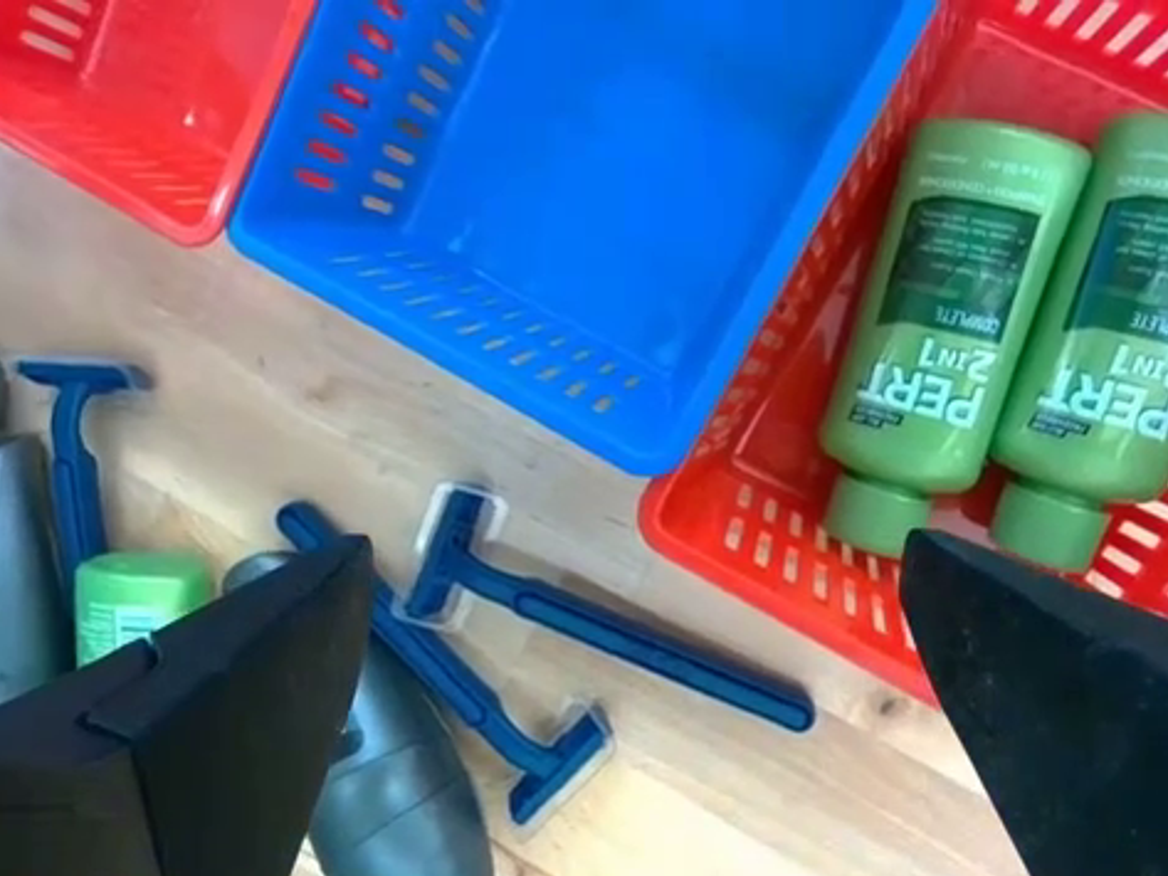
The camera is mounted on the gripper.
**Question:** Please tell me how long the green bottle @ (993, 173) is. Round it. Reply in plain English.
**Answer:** close to 10 cm

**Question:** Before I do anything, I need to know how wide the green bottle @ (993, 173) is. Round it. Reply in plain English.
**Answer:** Somewhere near 3 cm.

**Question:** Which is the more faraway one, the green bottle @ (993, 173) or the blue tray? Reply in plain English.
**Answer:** It's the blue tray.

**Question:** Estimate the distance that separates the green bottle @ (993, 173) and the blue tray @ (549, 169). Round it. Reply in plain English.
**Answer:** approx 11 cm

